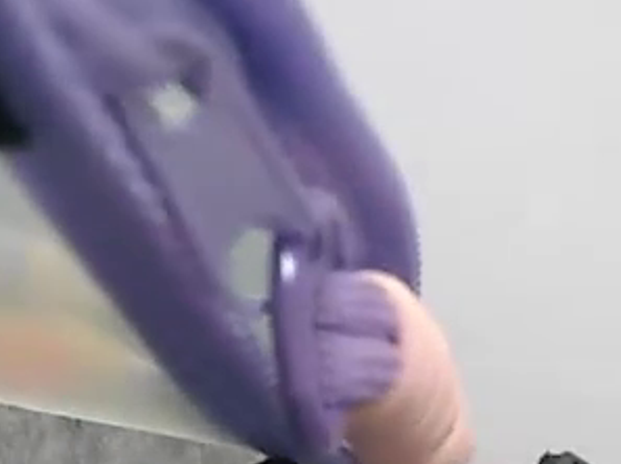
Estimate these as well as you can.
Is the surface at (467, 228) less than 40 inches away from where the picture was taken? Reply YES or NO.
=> YES
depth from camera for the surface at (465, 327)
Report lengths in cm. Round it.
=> It's roughly 48 centimetres from the lens.
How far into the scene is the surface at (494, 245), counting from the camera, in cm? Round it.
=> About 47 centimetres from the camera.
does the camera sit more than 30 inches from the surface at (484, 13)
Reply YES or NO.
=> NO
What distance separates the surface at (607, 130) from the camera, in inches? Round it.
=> It's about 17 inches away.
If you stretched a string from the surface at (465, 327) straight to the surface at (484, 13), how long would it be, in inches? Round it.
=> Best guess: 6 inches.
